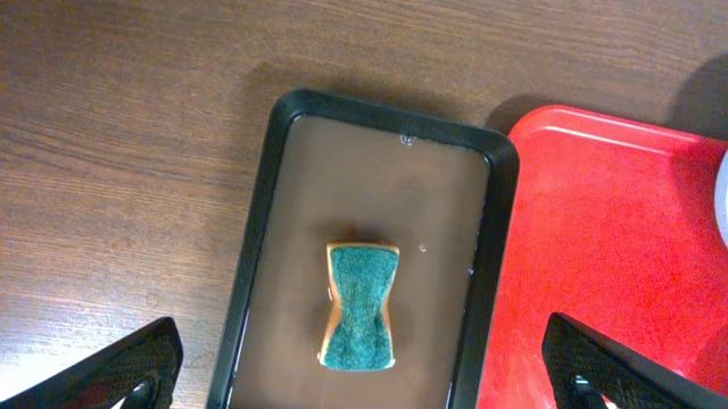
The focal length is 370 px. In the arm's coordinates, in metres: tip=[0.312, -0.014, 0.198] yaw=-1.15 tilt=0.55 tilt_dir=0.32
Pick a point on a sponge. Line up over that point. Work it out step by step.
Sponge: at (362, 263)
Going straight down, the gripper lands at: (348, 272)
Offset right in the picture: about 0.010 m
Offset up in the picture: about 0.007 m
Picture right, in the arm's axes = (cos(yaw), sin(yaw)) = (cos(-1.15), sin(-1.15)) = (0.408, -0.913)
Picture up, in the arm's axes = (-sin(yaw), cos(yaw)) = (0.913, 0.408)
Move = offset right * picture right + offset up * picture up = 0.010 * (0.408, -0.913) + 0.007 * (0.913, 0.408) = (0.010, -0.006) m
New position = tip + move = (0.312, -0.014) + (0.010, -0.006) = (0.322, -0.020) m
Length of the move = sqrt(0.010^2 + (-0.006)^2) = 0.012 m
Lined up to begin with (within 0.02 m)? 0.012 < 0.02, so yes
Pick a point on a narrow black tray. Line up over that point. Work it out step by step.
Narrow black tray: at (302, 102)
Going straight down, the gripper lands at: (348, 272)
Offset right in the picture: about -0.038 m
Offset up in the picture: about 0.129 m
Picture right, in the arm's axes = (cos(yaw), sin(yaw)) = (cos(-1.15), sin(-1.15)) = (0.408, -0.913)
Picture up, in the arm's axes = (-sin(yaw), cos(yaw)) = (0.913, 0.408)
Move = offset right * picture right + offset up * picture up = -0.038 * (0.408, -0.913) + 0.129 * (0.913, 0.408) = (0.102, 0.087) m
New position = tip + move = (0.312, -0.014) + (0.102, 0.087) = (0.414, 0.073) m
Length of the move = sqrt(0.102^2 + 0.087^2) = 0.134 m
Lined up to begin with (within 0.02 m)? 0.134 >= 0.02, so no
